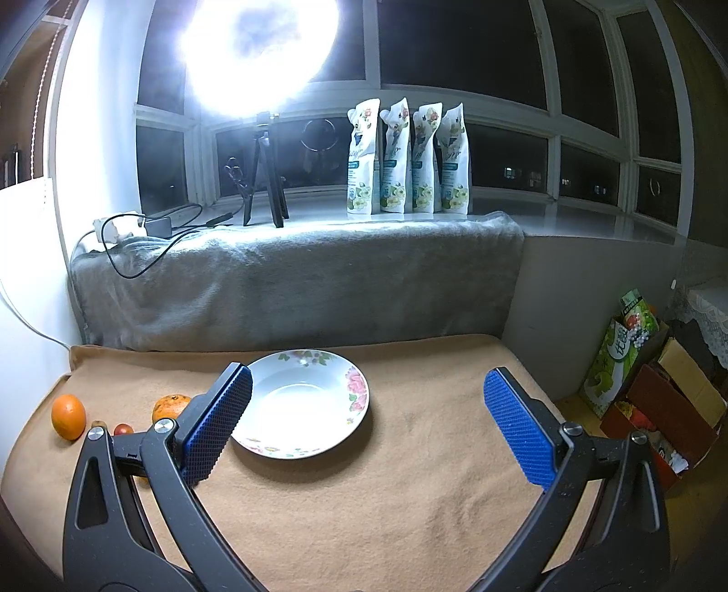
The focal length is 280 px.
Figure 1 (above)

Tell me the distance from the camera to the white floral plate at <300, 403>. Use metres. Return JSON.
{"estimate_m": 0.320}
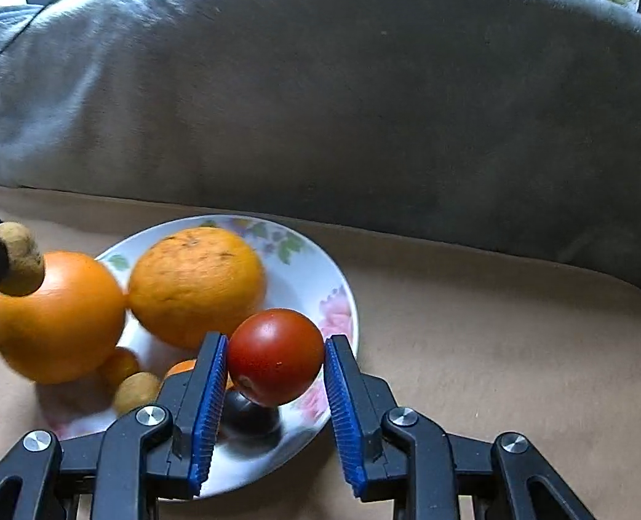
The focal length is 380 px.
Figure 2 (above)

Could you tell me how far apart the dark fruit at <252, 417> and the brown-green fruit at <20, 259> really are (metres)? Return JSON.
{"estimate_m": 0.104}
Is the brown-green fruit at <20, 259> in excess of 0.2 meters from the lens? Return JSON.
{"estimate": false}
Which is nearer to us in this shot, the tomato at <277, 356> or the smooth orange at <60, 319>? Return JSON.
{"estimate": "tomato"}
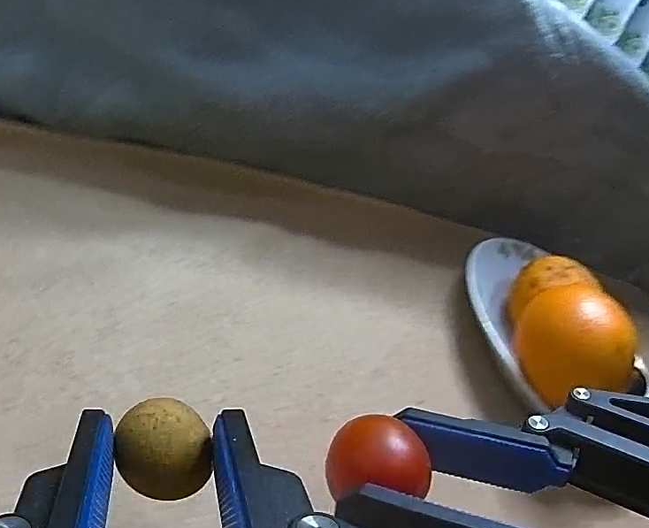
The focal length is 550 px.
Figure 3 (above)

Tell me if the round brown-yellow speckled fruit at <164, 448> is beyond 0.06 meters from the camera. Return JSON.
{"estimate": true}
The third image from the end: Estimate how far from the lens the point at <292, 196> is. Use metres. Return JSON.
{"estimate_m": 1.036}
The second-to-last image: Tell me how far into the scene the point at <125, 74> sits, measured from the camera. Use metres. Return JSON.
{"estimate_m": 0.197}
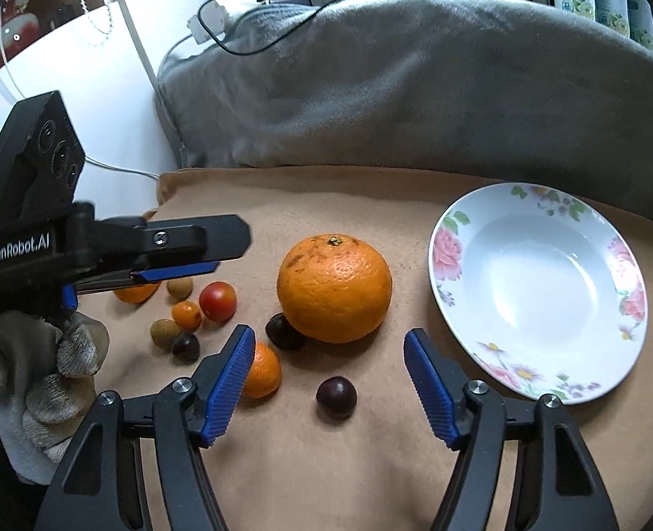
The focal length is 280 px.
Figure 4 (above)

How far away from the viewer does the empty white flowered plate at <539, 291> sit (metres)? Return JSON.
{"estimate_m": 0.150}
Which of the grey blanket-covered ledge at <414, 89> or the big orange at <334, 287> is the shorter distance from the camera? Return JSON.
{"estimate": "big orange"}
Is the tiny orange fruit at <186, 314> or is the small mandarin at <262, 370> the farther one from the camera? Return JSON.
{"estimate": "tiny orange fruit"}
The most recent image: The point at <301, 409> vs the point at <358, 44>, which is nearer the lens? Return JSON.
{"estimate": "point at <301, 409>"}
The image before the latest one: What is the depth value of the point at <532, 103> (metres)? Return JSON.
{"estimate_m": 0.322}
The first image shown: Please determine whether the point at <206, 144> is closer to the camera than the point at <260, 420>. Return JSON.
{"estimate": false}
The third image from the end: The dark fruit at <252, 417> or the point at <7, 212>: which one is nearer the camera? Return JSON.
{"estimate": "dark fruit at <252, 417>"}
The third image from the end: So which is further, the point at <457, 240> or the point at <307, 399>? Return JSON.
{"estimate": "point at <457, 240>"}
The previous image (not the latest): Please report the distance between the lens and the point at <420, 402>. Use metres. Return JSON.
{"estimate_m": 0.262}
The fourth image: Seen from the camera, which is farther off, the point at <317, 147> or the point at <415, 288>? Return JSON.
{"estimate": "point at <317, 147>"}
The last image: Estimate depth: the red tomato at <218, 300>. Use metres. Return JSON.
{"estimate_m": 0.202}
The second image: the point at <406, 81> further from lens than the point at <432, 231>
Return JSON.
{"estimate": false}
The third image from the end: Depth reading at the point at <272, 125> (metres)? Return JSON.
{"estimate_m": 0.212}
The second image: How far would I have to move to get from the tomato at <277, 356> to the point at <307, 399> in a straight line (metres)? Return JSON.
{"estimate_m": 0.063}
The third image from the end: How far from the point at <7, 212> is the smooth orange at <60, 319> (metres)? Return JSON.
{"estimate_m": 0.288}
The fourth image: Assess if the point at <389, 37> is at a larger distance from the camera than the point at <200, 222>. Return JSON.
{"estimate": true}
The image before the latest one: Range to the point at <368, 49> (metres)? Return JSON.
{"estimate_m": 0.274}
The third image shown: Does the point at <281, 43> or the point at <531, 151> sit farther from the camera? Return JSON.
{"estimate": "point at <531, 151>"}
